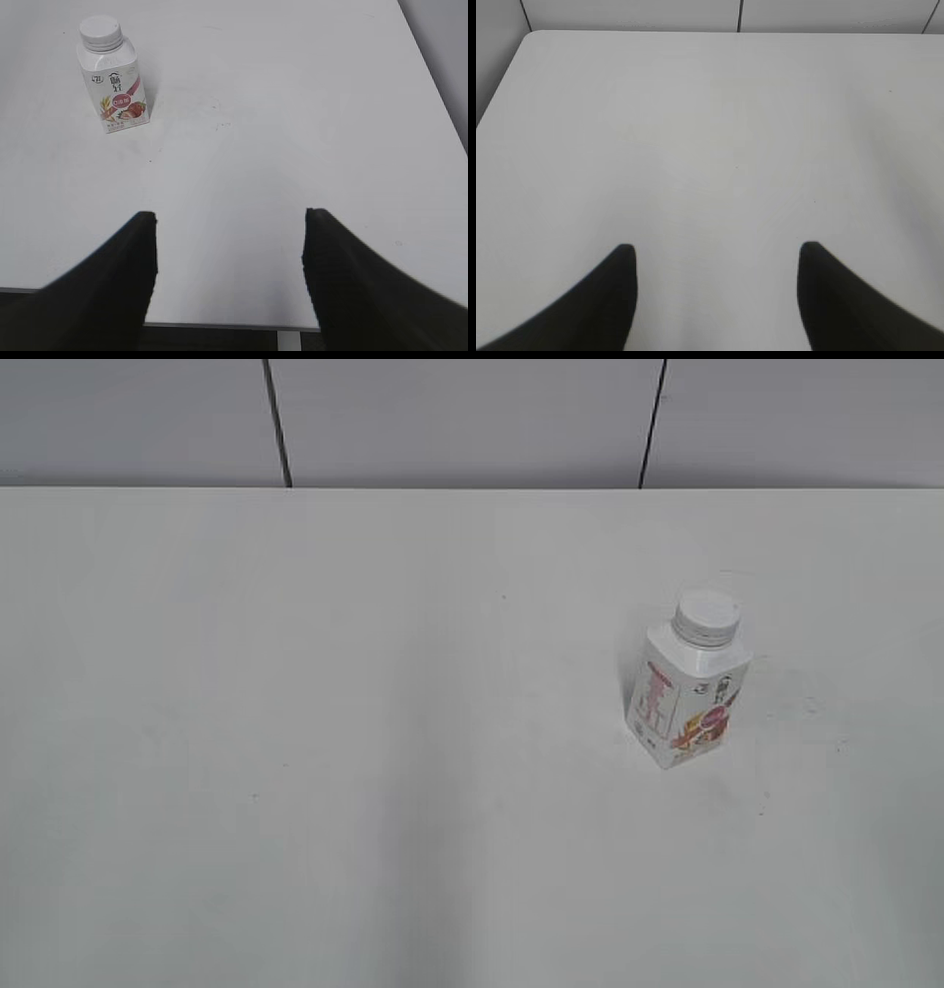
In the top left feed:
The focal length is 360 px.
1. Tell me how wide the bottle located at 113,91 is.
Somewhere near 5.4 cm.
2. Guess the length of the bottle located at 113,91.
I make the bottle located at 113,91 about 13.1 cm.
